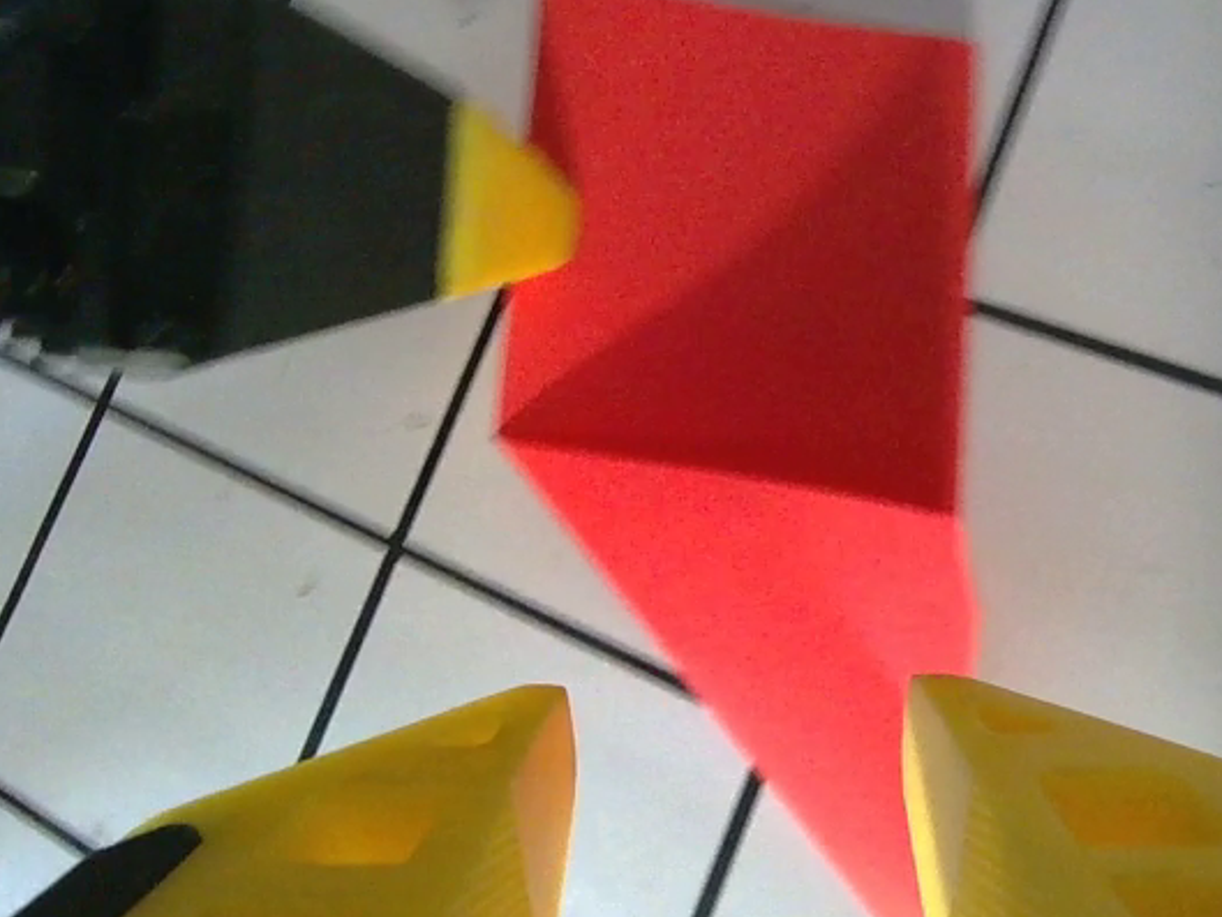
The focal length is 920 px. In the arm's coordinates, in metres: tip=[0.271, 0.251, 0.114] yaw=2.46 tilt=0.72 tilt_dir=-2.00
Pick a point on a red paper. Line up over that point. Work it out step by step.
Red paper: at (731, 389)
Where the gripper would land: (835, 666)
Error right in the picture ≈ -0.018 m
Error up in the picture ≈ 0.057 m
Picture right, in the arm's axes = (cos(yaw), sin(yaw)) = (cos(2.46), sin(2.46)) = (-0.777, 0.630)
Picture up, in the arm's axes = (-sin(yaw), cos(yaw)) = (-0.630, -0.777)
Move = error right × picture right + error up × picture up = -0.018 × (-0.777, 0.630) + 0.057 × (-0.630, -0.777) = (-0.022, -0.056) m
Goal = tip + move = (0.271, 0.251) + (-0.022, -0.056) = (0.249, 0.195) m
Distance to move = √((-0.022)² + (-0.056)²) = 0.060 m
Lined up already (within 0.02 m)? 0.060 ≥ 0.02, so no
